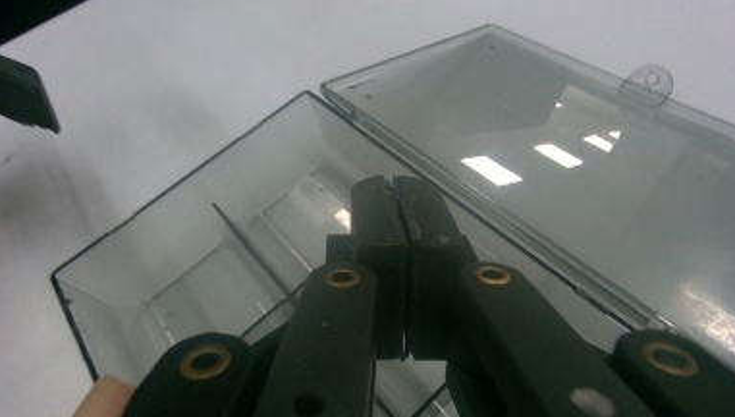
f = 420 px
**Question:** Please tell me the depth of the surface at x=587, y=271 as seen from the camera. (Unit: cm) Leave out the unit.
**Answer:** 16.2

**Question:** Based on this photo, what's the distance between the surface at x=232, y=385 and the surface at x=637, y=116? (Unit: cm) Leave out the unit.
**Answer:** 21.6

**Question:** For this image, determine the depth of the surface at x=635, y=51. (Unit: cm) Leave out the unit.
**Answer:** 22.3

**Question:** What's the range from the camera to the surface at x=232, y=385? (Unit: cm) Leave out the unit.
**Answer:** 5.3

